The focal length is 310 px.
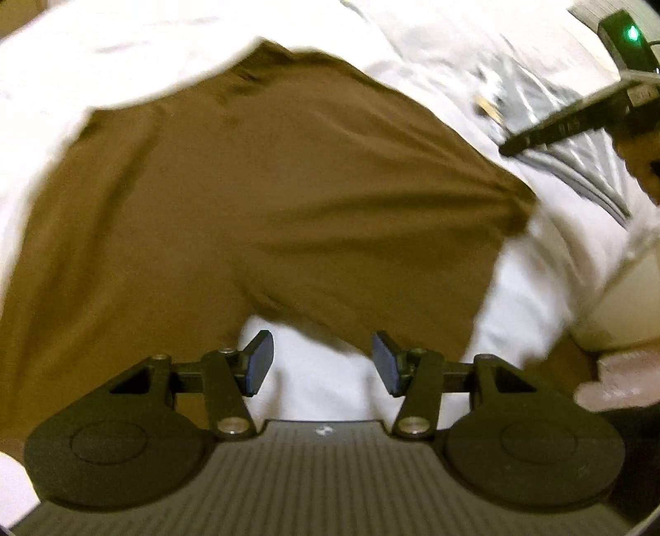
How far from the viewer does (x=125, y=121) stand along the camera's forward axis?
246mm

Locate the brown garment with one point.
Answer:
(264, 198)

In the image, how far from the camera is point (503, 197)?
0.25 m

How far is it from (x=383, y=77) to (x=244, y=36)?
0.21 m

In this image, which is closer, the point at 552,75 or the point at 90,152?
the point at 90,152

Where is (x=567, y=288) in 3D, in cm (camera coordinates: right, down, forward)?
(24.0, 2.2, 23.6)

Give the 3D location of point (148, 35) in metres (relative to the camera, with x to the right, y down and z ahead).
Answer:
(-0.289, -0.374, 0.322)

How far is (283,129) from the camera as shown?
266 mm

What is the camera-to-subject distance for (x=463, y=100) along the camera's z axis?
1.115 feet

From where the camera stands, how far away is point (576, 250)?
0.25 meters

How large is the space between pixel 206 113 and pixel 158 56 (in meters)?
0.18

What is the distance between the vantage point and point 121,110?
255 millimetres

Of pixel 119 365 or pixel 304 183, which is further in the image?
pixel 304 183

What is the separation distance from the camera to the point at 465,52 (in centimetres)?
37.1

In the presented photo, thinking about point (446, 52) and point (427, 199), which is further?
point (446, 52)

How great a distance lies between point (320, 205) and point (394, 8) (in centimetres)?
46.7

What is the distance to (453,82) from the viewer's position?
353mm

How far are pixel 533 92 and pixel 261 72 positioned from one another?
375 millimetres
